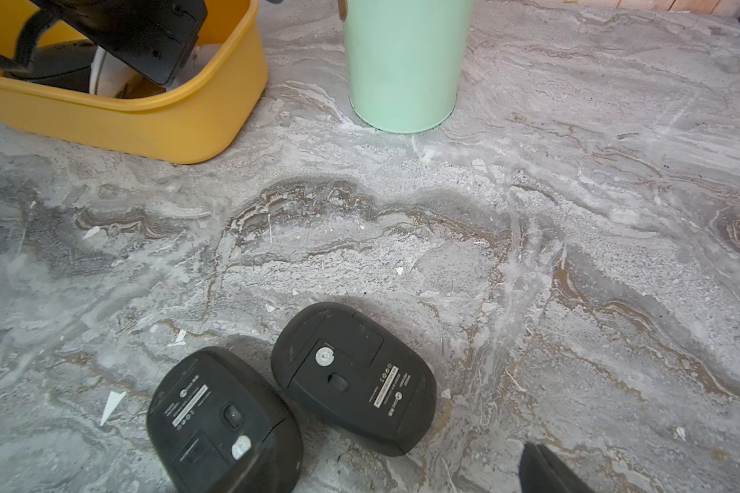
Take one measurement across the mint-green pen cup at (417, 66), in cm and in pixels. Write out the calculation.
Real size ≈ 9.8 cm
Endpoints: (347, 66), (461, 66)
Size in pixels = 461 - 347 = 114 px
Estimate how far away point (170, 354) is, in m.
0.21
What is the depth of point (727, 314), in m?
0.23
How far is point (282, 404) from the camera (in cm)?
17.5
